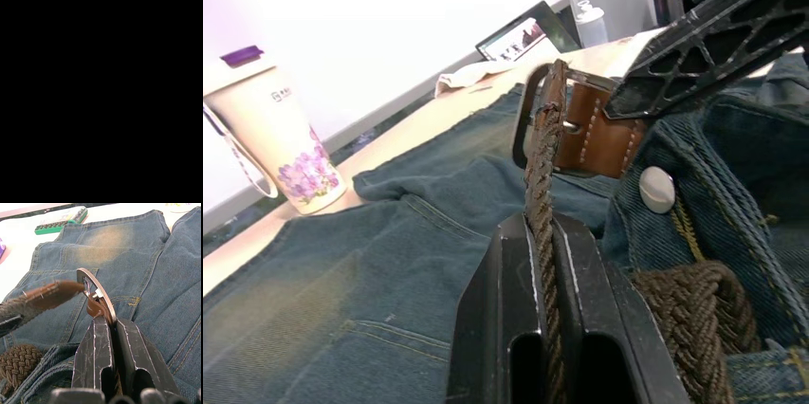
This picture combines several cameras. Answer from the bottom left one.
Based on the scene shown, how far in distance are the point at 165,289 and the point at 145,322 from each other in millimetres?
56

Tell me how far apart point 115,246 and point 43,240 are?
23.0 centimetres

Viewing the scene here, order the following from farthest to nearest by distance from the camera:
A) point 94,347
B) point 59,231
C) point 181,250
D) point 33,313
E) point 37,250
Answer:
point 59,231 → point 37,250 → point 181,250 → point 33,313 → point 94,347

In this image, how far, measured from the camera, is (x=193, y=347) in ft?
0.532

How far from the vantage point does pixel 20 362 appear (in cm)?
13.6

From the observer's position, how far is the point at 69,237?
0.401m

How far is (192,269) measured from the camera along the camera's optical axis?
0.730ft

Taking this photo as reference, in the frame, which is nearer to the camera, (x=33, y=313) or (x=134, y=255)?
(x=33, y=313)

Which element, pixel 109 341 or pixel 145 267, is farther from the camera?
pixel 145 267

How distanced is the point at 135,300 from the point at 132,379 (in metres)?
0.165

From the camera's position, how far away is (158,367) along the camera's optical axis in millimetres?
60

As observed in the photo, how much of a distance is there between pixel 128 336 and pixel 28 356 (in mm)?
107

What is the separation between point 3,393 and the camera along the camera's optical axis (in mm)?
129

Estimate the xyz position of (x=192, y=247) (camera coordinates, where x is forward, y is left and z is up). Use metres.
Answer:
(0.251, -0.142, 0.085)

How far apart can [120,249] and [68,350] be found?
0.241 m

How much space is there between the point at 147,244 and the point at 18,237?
16.70 inches

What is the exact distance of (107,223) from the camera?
1.289ft

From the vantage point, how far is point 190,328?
0.575ft

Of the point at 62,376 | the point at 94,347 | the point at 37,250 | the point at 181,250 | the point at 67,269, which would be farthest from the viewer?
the point at 37,250

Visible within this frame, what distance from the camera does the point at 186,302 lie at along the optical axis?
195mm

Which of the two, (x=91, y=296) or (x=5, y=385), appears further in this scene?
(x=5, y=385)

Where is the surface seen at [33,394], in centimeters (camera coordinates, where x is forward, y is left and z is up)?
(9.6, 3.9, -5.4)

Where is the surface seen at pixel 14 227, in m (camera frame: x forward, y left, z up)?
(0.578, 0.306, 0.270)
